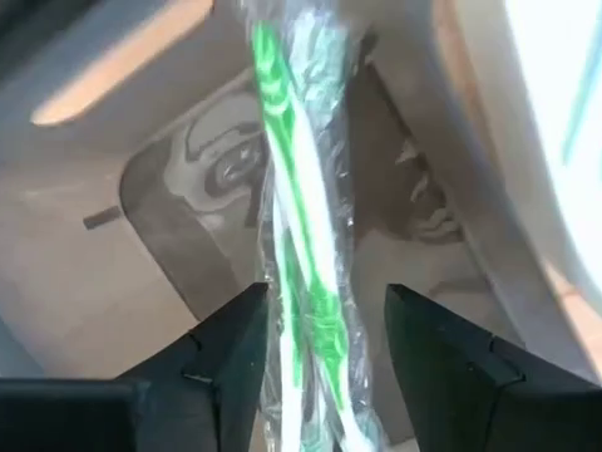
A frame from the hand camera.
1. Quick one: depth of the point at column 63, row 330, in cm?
19.3 cm.
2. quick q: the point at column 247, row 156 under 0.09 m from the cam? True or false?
false
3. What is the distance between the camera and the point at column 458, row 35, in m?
The camera is 0.145 m from the point at column 458, row 35.
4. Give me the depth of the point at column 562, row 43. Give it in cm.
Looks like 14.0 cm.
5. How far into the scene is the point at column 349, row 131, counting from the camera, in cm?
I'd say 15.8 cm.
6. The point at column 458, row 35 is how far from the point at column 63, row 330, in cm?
They're about 21.4 cm apart.
